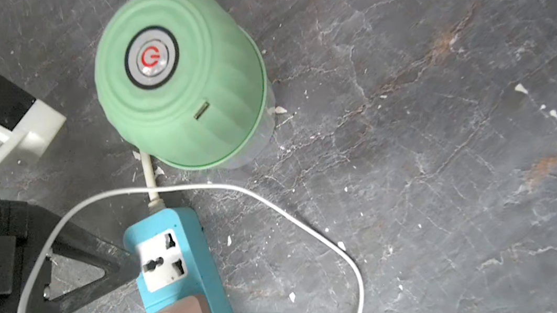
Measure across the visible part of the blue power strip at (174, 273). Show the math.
True size ≈ 5.4 cm
Opposite edges: (138, 287), (213, 259)
Apparent size = √((213 - 138)² + (287 - 259)²) = 80 px
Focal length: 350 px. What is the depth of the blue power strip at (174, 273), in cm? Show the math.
Distance = focal length · true size / apparent size = 350 · 5.4 / 80 = 23.6 cm
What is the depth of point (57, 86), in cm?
31.7
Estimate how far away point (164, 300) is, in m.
0.241
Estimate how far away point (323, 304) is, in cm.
25.3
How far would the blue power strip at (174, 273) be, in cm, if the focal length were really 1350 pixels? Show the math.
Distance = focal length · true size / apparent size = 1350 · 5.4 / 80 = 91.1 cm
